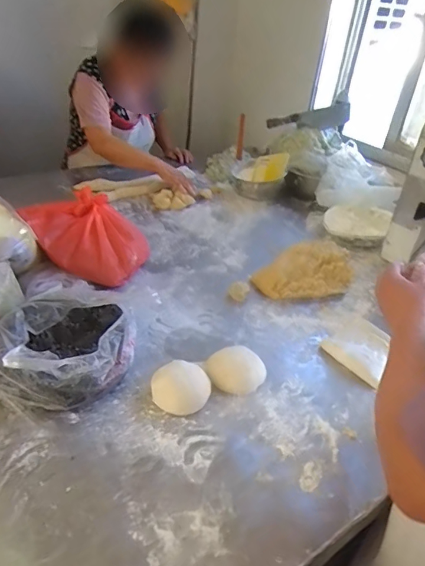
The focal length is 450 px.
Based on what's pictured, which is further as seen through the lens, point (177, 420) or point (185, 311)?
point (185, 311)

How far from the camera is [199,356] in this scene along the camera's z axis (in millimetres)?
875

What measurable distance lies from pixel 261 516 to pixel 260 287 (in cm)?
54.7

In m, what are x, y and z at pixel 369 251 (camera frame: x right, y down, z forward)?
(0.463, -0.092, 1.321)

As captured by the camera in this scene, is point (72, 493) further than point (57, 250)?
No

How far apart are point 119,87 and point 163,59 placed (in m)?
0.17

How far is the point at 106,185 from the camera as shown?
1497mm

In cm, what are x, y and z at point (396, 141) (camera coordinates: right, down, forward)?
(67.8, -52.0, 165.9)

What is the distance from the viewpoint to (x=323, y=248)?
44.30 inches

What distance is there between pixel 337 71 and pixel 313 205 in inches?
23.36

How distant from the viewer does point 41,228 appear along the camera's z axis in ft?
3.34

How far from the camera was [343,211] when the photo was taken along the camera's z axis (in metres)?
1.38

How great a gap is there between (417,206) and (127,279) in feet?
2.37

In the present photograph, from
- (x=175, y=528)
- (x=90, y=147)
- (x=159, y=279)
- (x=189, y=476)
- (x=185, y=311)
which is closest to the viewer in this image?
(x=175, y=528)

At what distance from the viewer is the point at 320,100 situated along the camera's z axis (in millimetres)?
1770

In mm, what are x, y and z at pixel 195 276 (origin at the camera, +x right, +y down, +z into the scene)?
(-44, -17, 1121)

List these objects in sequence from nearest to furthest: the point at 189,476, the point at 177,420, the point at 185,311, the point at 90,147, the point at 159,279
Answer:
the point at 189,476, the point at 177,420, the point at 185,311, the point at 159,279, the point at 90,147

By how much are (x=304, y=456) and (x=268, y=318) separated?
0.35 m

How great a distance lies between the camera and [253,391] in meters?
0.81

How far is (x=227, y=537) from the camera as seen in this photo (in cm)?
59.0

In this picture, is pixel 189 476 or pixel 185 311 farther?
pixel 185 311

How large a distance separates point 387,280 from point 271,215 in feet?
2.51

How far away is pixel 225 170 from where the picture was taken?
5.427 feet
